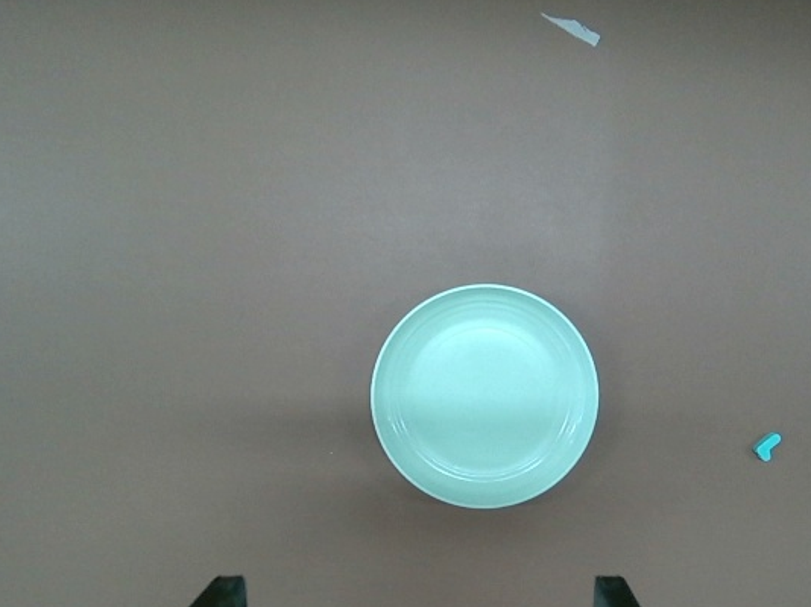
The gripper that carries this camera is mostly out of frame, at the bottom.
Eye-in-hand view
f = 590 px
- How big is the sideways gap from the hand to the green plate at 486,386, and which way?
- Right 3 cm.
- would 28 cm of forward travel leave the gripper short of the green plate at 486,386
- Yes.
